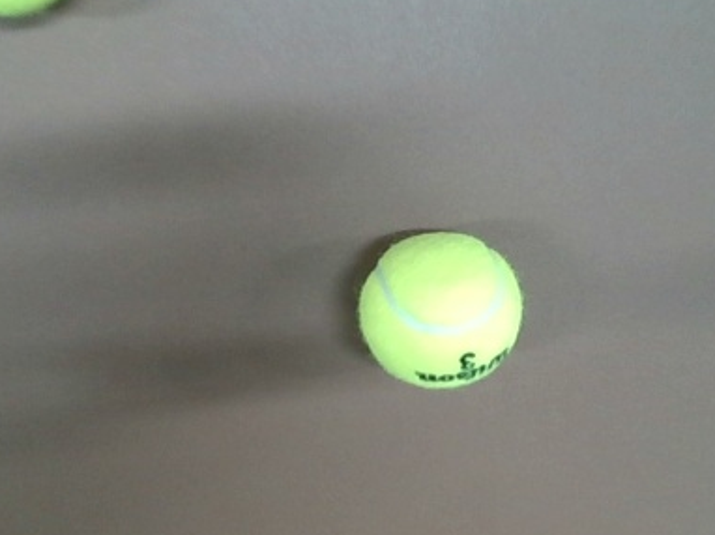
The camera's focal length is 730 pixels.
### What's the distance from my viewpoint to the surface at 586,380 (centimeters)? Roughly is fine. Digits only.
37

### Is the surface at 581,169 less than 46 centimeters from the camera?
Yes

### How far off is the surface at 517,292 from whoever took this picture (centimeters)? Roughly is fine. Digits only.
31

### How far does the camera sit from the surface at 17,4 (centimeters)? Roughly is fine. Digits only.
26

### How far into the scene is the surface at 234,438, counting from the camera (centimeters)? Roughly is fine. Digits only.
36

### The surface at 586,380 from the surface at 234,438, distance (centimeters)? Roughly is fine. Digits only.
18

